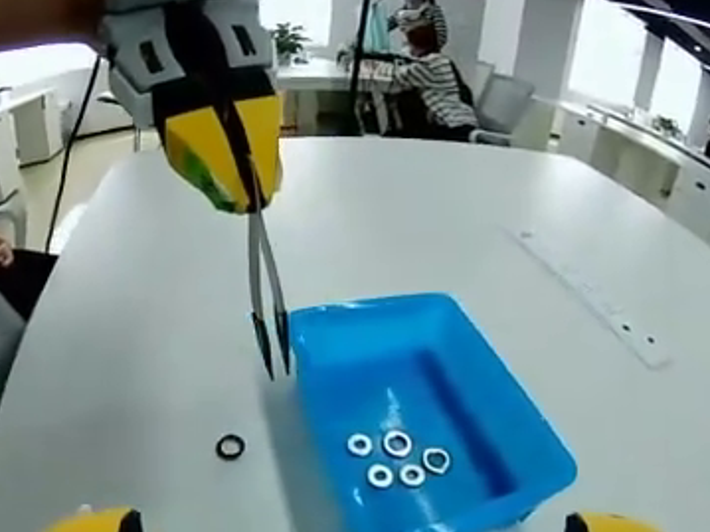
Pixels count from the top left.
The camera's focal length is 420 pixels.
Is the separation between pixel (28, 236) and the camera under 110 in?
=> Yes
Is the separation between pixel (536, 54) and the camera under 300 in?
=> Yes
Is the separation between pixel (578, 366) and the camera under 20 in?
=> Yes
